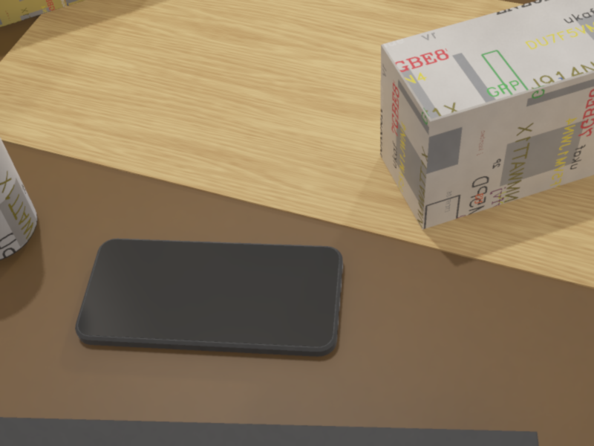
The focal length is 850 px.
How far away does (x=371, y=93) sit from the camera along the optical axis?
1.849ft

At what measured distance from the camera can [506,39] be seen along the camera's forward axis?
0.454 m

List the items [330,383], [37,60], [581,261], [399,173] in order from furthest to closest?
1. [37,60]
2. [399,173]
3. [581,261]
4. [330,383]

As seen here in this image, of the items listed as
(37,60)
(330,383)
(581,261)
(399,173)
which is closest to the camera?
(330,383)

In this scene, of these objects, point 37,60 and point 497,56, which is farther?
point 37,60

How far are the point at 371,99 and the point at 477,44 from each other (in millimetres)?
117

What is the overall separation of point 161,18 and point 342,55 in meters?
0.142

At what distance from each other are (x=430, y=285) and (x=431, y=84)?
0.361 feet

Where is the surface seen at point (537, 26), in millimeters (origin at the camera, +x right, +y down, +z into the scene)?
(130, -106, 459)

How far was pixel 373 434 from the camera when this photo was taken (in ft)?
1.200

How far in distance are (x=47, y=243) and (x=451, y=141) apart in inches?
9.56

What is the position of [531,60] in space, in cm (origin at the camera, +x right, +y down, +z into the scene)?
(12.2, -8.5, 44.3)

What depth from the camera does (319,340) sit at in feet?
1.445

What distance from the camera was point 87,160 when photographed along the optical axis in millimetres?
543

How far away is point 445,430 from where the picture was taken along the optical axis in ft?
1.196

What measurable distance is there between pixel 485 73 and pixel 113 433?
10.03 inches

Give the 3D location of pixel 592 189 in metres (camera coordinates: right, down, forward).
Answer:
(0.174, -0.019, 0.499)

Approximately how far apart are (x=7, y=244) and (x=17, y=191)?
0.106 ft

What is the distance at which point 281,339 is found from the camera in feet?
1.452

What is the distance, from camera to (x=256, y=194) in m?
0.515

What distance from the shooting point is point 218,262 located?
1.563 ft

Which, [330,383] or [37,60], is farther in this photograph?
[37,60]
